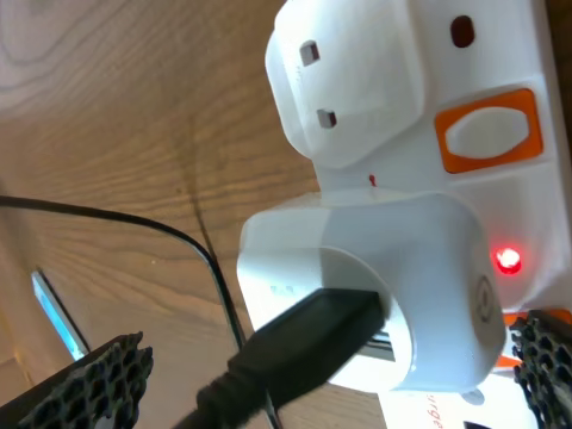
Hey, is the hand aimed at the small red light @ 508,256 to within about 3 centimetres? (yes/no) no
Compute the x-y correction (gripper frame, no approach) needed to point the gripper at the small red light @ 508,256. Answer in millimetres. Move 47 millimetres to the right and 22 millimetres up.
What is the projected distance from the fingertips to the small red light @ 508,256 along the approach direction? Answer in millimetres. 10 millimetres in the pointing direction.
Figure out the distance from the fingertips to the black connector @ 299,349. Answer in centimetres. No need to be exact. About 3 centimetres.
